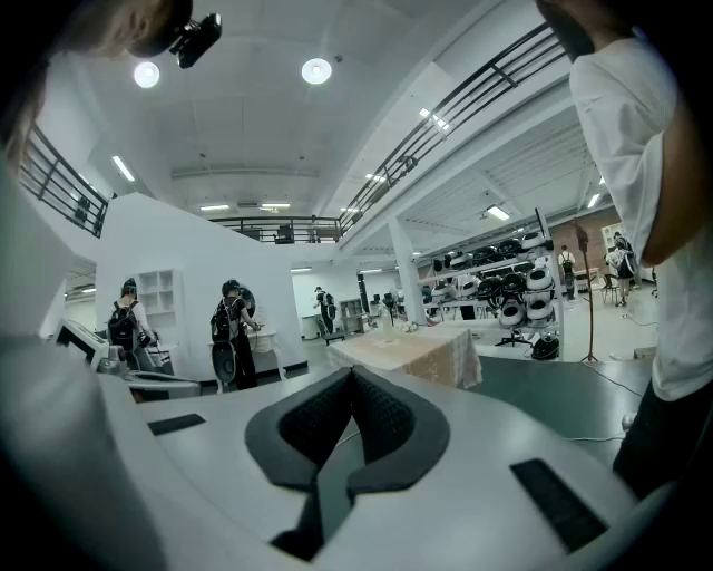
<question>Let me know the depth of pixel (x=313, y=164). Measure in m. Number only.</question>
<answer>5.38</answer>
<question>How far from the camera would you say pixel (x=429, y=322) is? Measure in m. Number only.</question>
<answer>2.90</answer>
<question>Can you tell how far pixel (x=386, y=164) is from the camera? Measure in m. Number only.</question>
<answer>3.11</answer>
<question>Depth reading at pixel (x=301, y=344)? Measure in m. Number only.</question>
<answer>2.85</answer>
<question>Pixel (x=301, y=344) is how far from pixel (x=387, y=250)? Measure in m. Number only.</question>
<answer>4.39</answer>
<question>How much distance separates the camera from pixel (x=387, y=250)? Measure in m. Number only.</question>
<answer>5.93</answer>
